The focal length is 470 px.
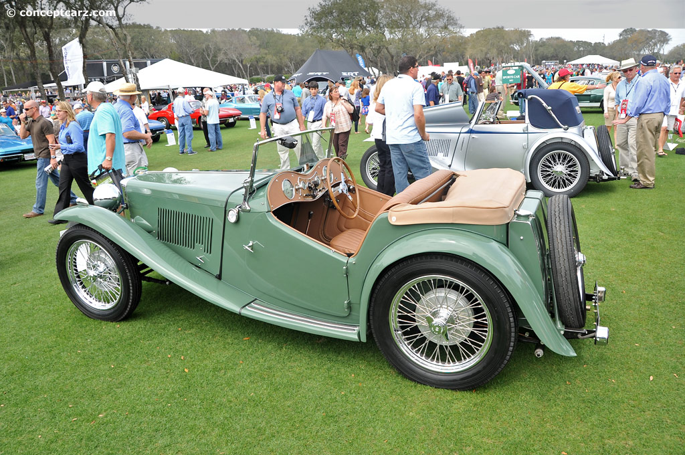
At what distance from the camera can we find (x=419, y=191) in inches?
125

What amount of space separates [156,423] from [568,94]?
6.94 meters

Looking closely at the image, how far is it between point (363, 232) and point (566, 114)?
15.2 feet

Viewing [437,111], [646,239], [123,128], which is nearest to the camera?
[646,239]

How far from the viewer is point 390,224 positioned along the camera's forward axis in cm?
287

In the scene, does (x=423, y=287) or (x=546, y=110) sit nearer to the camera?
(x=423, y=287)

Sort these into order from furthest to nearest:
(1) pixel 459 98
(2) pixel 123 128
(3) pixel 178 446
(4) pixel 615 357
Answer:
(1) pixel 459 98 > (2) pixel 123 128 > (4) pixel 615 357 > (3) pixel 178 446

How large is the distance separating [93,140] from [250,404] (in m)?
4.27

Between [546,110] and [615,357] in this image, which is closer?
[615,357]

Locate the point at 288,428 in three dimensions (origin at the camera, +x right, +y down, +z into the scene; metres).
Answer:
(-0.31, 1.14, 2.65)

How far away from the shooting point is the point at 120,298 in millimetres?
3832

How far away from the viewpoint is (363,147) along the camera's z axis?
508 inches

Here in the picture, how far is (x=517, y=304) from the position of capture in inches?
106

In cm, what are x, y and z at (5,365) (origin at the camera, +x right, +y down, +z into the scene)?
(-245, 100, 339)

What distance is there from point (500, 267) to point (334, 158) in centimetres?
184

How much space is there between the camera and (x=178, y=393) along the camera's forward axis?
301 centimetres

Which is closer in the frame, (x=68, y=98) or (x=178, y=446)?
(x=178, y=446)

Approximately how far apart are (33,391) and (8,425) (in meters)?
0.34

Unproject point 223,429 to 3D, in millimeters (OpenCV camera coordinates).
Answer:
(-678, 1155, 2660)

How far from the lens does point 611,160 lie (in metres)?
6.80

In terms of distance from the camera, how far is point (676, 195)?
6.82 metres

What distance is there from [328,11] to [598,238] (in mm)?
55029

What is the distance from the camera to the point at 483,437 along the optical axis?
2.51 m
